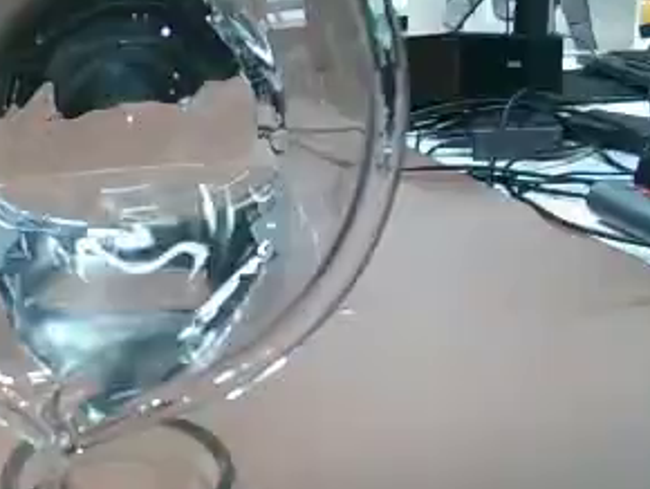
the spot at x=39, y=81 depth from viewpoint	15 cm
distance camera to the liquid at x=113, y=288	14 cm
larger camera distance the spot at x=635, y=232 or the spot at x=337, y=88	The spot at x=635, y=232
camera depth of the spot at x=397, y=30	15 cm
nearer of the spot at x=169, y=351 and the spot at x=418, y=252	The spot at x=169, y=351
lens-to-spot at x=361, y=292 distance	60 cm
